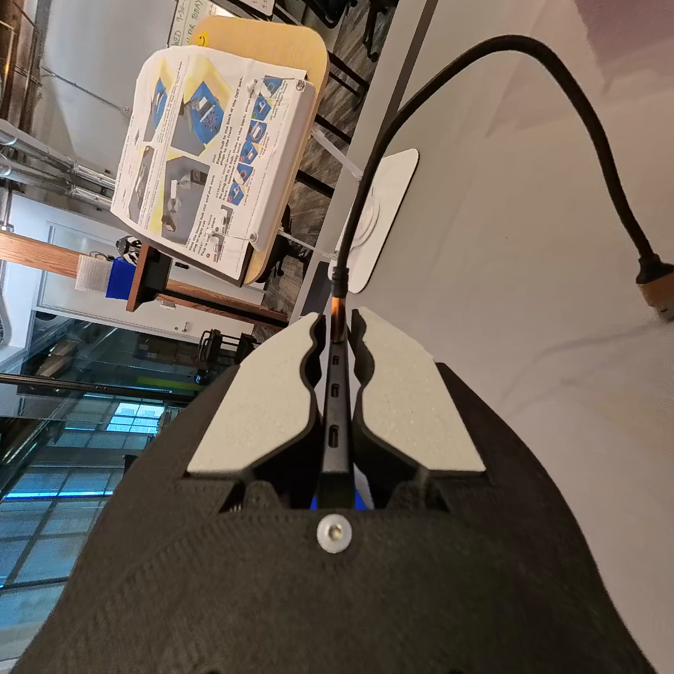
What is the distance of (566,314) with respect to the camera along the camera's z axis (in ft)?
0.66

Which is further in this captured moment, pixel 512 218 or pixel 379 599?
pixel 512 218

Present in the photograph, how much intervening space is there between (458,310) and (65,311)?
4491 millimetres

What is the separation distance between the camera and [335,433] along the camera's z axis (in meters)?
0.08

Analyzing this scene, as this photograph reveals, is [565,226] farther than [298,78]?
No

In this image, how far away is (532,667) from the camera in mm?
36

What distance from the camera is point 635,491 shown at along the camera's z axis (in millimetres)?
154

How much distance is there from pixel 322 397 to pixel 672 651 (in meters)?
0.40

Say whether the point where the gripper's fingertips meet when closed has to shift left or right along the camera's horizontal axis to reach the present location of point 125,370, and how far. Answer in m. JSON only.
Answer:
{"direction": "left", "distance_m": 3.331}

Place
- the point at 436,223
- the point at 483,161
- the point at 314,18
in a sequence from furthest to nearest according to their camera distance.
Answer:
the point at 314,18 > the point at 436,223 > the point at 483,161

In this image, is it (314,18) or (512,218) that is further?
(314,18)

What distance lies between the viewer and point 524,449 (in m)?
0.07

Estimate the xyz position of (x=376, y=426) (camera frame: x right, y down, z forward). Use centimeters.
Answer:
(1.0, 2.3, 7.2)

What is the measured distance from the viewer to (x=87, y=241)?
322.0 cm

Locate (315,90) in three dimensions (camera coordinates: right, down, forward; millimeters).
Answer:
(-27, -313, 358)

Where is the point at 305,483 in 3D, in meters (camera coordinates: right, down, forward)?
(-0.029, 0.139, 0.267)

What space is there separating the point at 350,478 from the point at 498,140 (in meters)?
0.36

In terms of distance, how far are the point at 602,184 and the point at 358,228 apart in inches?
13.20

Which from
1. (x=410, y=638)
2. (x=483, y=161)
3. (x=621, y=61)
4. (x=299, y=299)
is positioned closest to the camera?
(x=410, y=638)

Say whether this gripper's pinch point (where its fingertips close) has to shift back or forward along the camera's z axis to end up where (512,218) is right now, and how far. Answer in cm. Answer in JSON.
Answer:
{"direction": "forward", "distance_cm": 11.3}

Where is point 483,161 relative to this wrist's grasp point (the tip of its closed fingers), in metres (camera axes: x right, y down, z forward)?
(0.155, -0.176, 0.157)

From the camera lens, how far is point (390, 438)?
69mm

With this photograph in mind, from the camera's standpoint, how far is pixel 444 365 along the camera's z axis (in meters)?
0.09

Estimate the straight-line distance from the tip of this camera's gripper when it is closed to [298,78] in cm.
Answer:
38.9

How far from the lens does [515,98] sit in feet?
0.93

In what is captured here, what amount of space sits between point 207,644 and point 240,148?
489 millimetres

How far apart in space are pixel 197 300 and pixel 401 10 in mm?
1768
